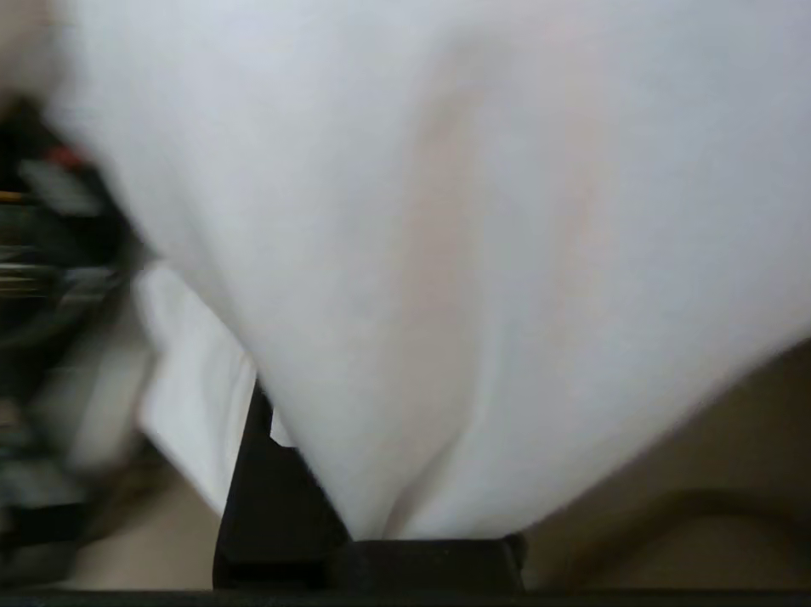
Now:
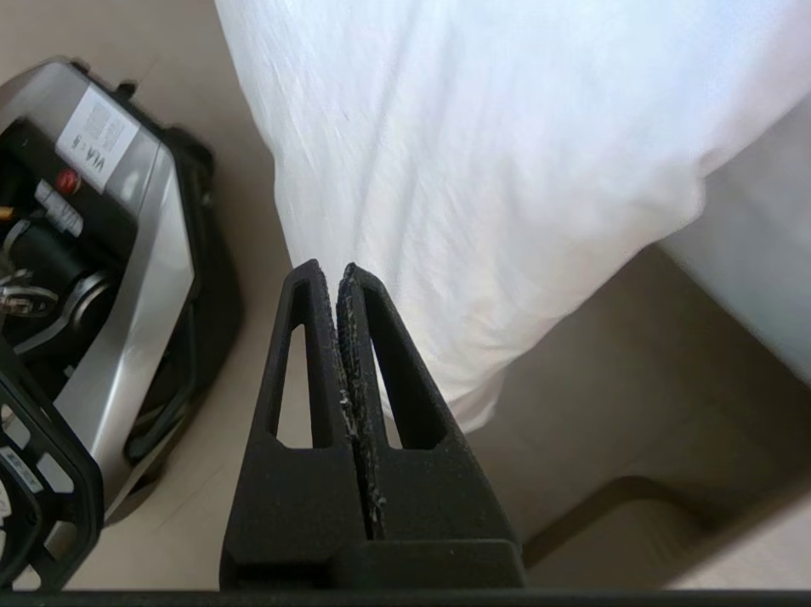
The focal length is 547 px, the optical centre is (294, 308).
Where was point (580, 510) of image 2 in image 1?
[637, 530]
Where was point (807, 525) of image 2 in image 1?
out of view
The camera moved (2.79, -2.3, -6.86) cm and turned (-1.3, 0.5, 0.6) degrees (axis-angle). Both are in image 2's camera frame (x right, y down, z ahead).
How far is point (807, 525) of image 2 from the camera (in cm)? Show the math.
Same point in image 1: out of view, so can't triangulate
Depth ≈ 26.3 cm
